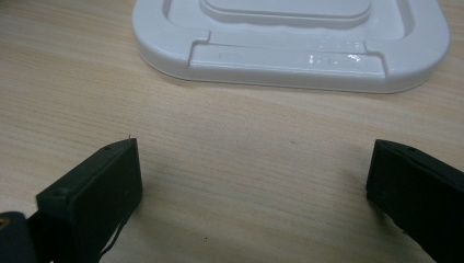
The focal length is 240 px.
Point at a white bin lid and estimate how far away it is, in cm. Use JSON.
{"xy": [296, 42], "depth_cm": 12.5}
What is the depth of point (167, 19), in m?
0.13
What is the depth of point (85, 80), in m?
0.12
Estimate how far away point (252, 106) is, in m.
0.12
